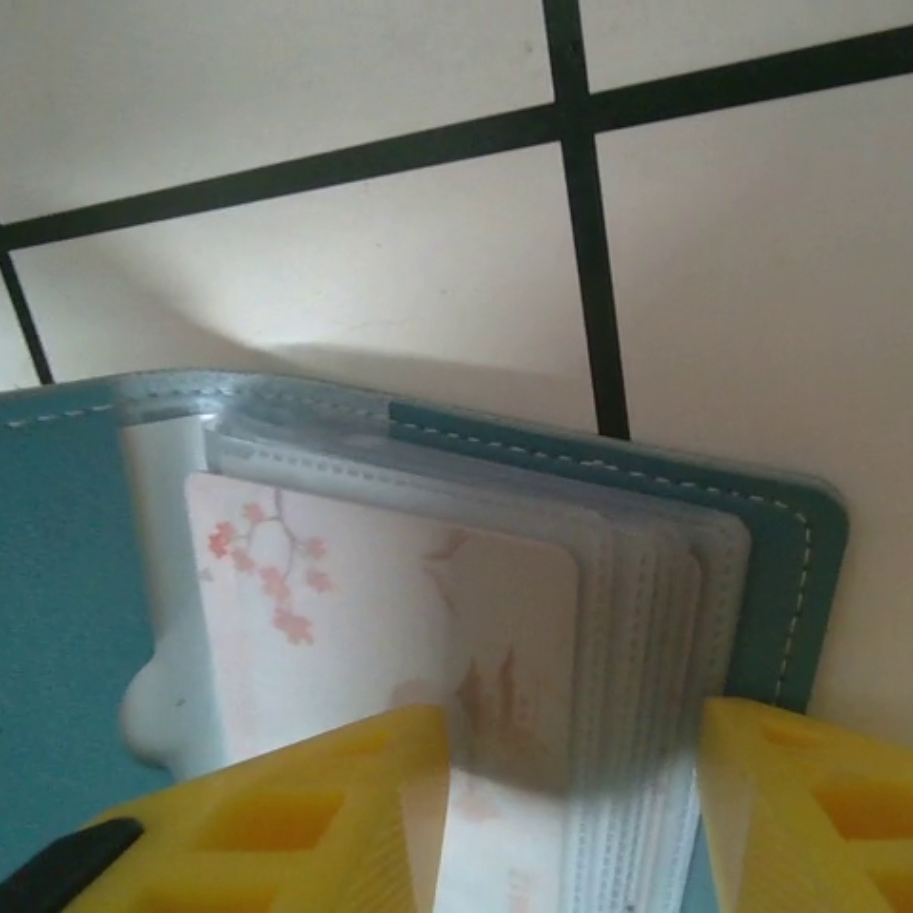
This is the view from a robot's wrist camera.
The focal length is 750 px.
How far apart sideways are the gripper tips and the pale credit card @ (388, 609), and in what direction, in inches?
0.9 inches to the left.
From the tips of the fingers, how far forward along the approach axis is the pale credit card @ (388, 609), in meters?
About 0.006 meters.
